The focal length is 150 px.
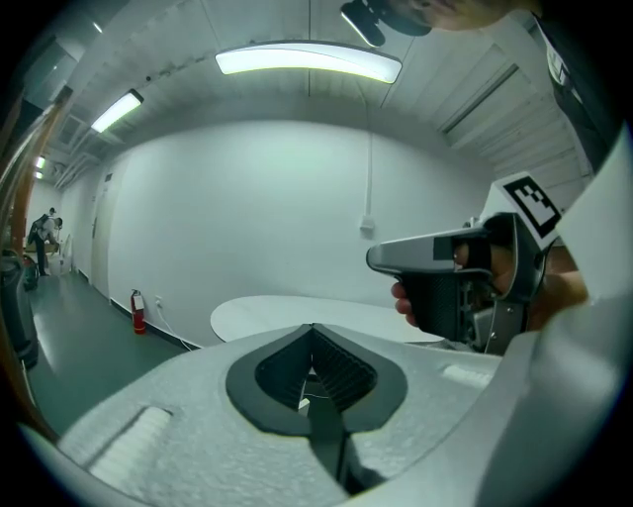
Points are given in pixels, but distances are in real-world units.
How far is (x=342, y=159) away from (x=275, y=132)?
2.042 feet

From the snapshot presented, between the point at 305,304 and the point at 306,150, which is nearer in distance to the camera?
the point at 305,304

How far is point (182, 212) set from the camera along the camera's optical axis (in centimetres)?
101.6

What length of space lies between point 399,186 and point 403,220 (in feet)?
0.918

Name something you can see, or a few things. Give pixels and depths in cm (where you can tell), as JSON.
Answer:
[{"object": "tabletop", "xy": [286, 315], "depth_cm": 69.1}, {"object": "fire extinguisher", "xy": [139, 309]}]

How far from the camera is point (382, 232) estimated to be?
1051mm

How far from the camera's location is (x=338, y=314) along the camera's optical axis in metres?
0.787

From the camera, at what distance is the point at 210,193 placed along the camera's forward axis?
3.365ft

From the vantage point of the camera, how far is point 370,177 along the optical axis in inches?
41.33

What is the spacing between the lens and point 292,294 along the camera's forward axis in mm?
1036

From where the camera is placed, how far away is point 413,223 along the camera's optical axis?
41.75 inches

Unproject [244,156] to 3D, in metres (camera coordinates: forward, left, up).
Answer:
(1.031, 0.579, 0.775)

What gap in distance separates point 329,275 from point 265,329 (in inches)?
23.84

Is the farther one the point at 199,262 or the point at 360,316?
the point at 199,262

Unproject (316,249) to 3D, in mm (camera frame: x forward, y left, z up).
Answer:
(1041, -2, 18)

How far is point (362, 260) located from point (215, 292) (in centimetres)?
116.5

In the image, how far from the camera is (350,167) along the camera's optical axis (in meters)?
1.046
